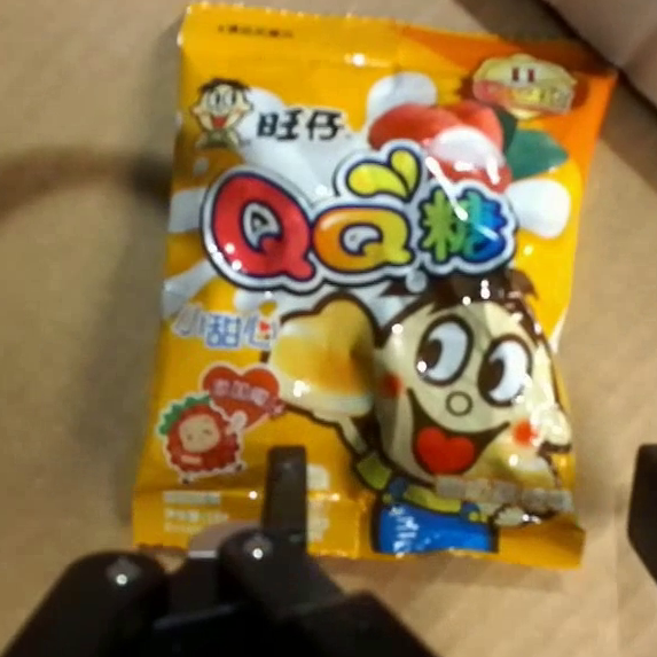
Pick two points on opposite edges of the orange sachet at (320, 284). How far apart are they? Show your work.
True span ≈ 7.8 cm
Edges: (166, 274), (567, 301)
Span in pixels = √((567 − 166)² + (301 − 274)²) = 402 px
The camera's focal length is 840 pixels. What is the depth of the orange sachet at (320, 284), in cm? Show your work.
Depth = focal length × true span ÷ span in pixels = 840 × 7.8 ÷ 402 = 16.3 cm
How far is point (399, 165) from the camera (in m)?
0.159
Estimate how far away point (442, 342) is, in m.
0.156
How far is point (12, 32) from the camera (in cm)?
17.8
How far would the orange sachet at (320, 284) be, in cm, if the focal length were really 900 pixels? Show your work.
Depth = focal length × true span ÷ span in pixels = 900 × 7.8 ÷ 402 = 17.5 cm
